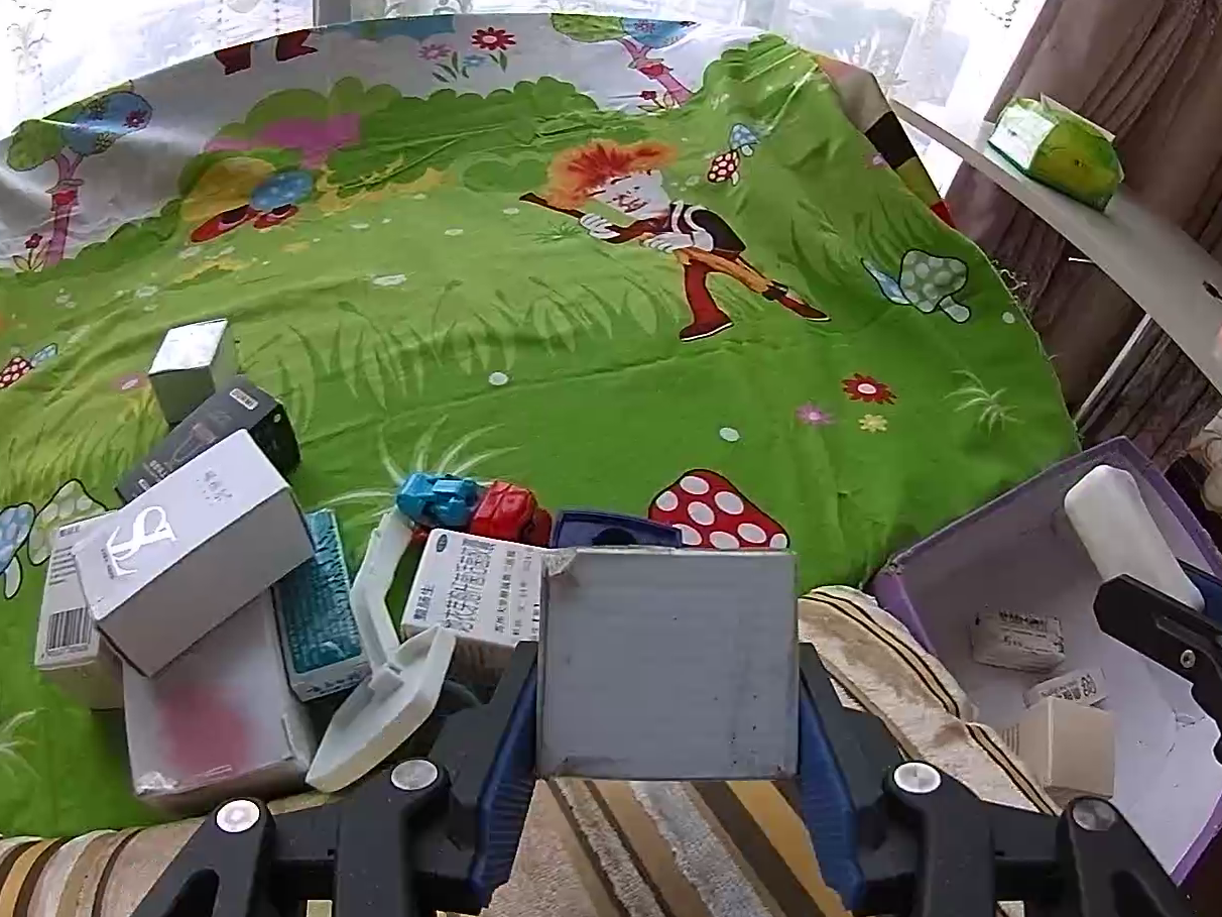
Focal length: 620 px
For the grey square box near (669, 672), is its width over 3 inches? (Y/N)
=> N.
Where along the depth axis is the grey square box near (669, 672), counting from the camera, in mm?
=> Somewhere near 98 millimetres.
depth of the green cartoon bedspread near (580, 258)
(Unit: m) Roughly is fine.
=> 0.40 metres.
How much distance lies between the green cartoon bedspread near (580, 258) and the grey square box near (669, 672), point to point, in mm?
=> 366 millimetres
